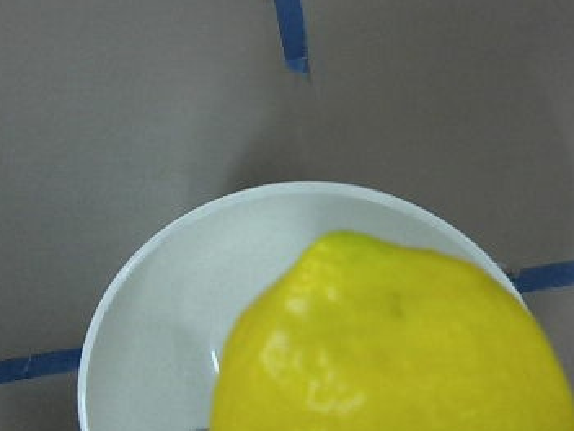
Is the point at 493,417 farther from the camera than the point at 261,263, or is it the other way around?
The point at 261,263.

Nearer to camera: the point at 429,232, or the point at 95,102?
The point at 429,232.

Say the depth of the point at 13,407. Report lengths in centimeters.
33.7 centimetres.

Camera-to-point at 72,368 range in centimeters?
33.0 centimetres.

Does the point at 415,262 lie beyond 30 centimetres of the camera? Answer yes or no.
No.

